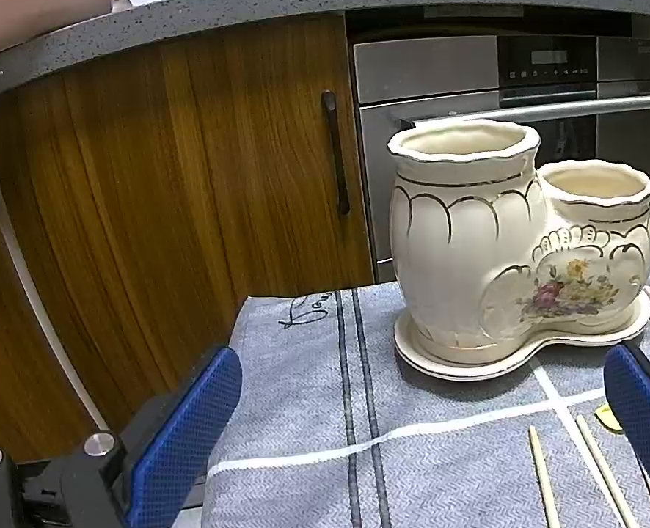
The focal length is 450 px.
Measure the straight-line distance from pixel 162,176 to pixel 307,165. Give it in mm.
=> Around 176 millimeters.
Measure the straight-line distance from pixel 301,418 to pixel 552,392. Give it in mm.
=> Around 160 millimeters.
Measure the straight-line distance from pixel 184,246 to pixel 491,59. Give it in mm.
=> Around 465 millimeters.
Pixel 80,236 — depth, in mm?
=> Around 510 millimeters.
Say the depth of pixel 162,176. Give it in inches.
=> Around 19.9 inches.
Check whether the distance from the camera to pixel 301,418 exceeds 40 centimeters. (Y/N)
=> N.
